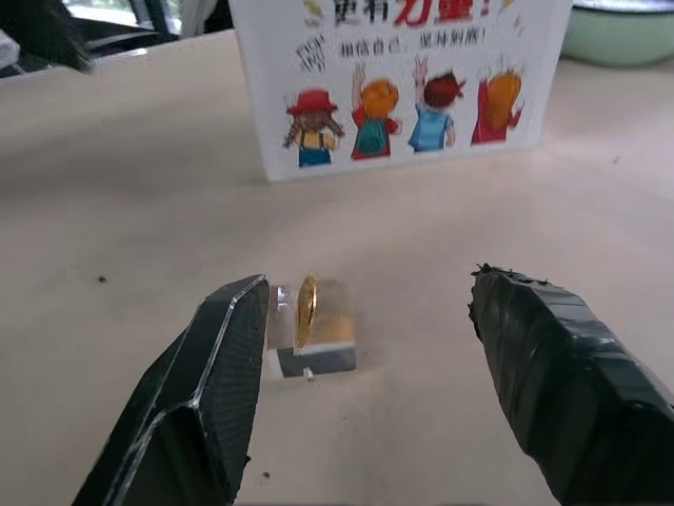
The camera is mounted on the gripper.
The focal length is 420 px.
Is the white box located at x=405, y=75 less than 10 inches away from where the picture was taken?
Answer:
Yes
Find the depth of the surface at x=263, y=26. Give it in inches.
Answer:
Approx. 7.2 inches
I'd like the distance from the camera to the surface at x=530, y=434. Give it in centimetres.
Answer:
Approx. 7.4 centimetres
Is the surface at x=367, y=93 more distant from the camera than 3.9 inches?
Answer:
Yes
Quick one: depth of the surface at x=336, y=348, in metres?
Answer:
Approx. 0.137 metres
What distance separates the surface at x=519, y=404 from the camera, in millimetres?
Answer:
Approx. 78 millimetres
